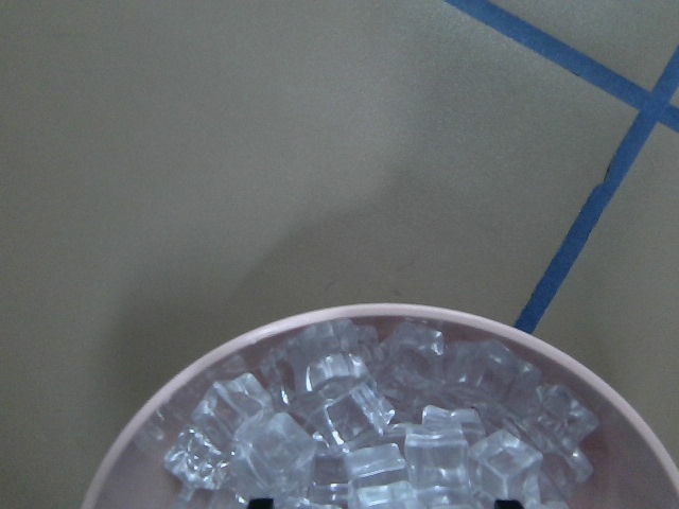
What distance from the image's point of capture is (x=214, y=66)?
0.240 m

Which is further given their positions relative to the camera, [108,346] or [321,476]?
[108,346]

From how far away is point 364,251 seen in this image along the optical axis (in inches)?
9.56

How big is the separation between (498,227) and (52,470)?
259 millimetres

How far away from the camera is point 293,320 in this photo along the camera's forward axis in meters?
0.147

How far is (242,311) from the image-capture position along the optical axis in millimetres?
246

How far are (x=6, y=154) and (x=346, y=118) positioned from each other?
0.171 meters

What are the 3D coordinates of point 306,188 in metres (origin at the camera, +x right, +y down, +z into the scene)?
(-0.017, -0.032, 0.242)

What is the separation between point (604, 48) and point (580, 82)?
2.0 cm

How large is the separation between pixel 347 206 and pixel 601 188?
0.406 ft

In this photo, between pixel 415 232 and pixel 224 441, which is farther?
pixel 415 232

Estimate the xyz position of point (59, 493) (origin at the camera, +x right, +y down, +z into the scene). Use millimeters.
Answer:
(-146, 125, 253)

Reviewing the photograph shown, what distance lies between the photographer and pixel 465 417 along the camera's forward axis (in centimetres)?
19.4

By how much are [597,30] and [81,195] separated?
0.265 meters

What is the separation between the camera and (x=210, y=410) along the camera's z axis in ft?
0.626

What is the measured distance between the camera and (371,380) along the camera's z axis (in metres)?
0.189

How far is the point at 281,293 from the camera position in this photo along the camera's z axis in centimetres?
24.5

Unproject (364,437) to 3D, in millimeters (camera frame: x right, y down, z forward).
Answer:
(9, 72, 192)

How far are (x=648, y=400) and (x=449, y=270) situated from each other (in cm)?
11.9

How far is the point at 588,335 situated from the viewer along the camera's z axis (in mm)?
242

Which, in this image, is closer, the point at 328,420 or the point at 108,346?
the point at 328,420
